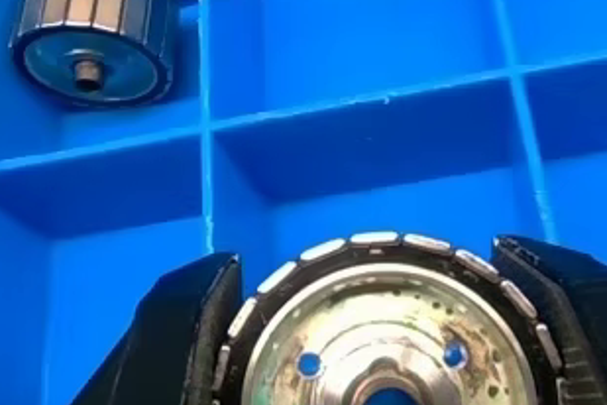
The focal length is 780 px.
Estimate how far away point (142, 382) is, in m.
0.074
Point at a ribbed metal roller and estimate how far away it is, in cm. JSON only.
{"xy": [93, 36], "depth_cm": 14.6}
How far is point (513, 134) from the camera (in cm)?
12.3
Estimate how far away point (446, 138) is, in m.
0.130
